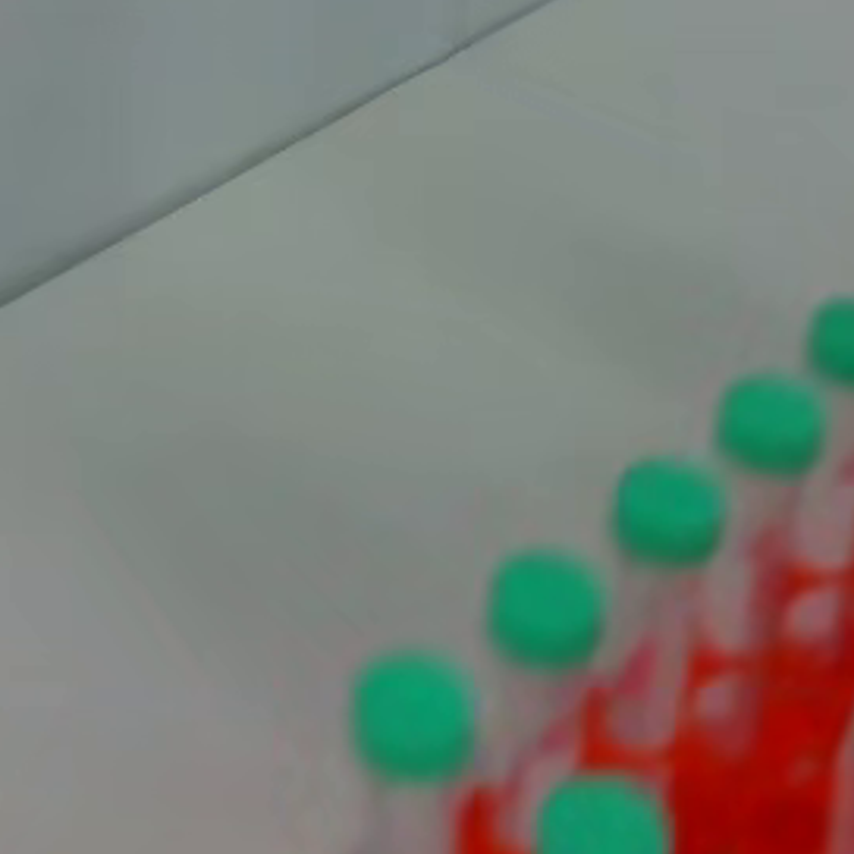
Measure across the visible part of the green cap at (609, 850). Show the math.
True size ≈ 2.0 cm
Opposite edges: (538, 850), (670, 850)
Size in the image = 670 - 538 = 132 px
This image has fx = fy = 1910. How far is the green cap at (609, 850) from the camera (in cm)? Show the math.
Depth = focal length * true size / size in the image = 1910 * 2.0 / 132 = 28.9 cm
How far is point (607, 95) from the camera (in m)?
0.697
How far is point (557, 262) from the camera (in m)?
0.615
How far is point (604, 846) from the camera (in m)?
0.296
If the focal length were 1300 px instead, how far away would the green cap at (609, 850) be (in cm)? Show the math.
Depth = focal length * true size / size in the image = 1300 * 2.0 / 132 = 19.7 cm
